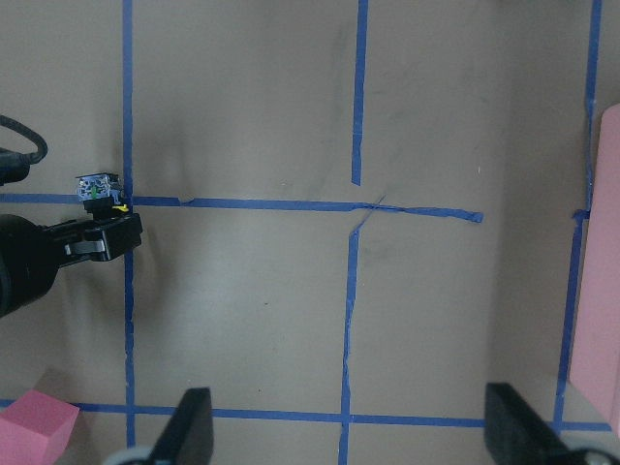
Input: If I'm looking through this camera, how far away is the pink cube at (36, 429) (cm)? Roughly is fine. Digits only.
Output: 46
